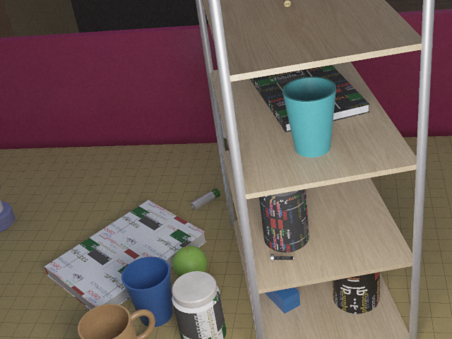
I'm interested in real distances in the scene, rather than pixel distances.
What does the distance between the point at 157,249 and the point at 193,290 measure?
236 mm

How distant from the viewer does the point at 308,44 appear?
2.486ft

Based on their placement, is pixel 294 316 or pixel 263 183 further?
pixel 294 316

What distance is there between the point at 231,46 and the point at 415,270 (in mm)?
397

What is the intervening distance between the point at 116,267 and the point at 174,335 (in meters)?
0.19

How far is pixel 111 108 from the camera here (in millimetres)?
1629

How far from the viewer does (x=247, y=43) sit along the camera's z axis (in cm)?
78.1

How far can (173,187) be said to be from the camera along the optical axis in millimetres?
1410

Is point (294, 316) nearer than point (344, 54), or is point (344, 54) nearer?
point (344, 54)

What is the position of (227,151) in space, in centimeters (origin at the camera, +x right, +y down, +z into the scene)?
(0.3, -3.2, 118.9)

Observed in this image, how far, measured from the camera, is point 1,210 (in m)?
1.35

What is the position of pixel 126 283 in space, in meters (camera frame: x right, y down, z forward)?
(-0.159, 0.183, 1.065)

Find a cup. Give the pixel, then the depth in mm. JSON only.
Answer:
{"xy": [153, 296], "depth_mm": 1036}

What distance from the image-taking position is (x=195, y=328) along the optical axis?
994 millimetres

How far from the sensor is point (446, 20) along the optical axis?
1.39m

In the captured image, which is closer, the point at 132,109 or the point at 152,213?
the point at 152,213

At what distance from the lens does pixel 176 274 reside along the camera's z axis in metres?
1.15

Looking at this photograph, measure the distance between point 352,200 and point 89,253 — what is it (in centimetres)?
50.1
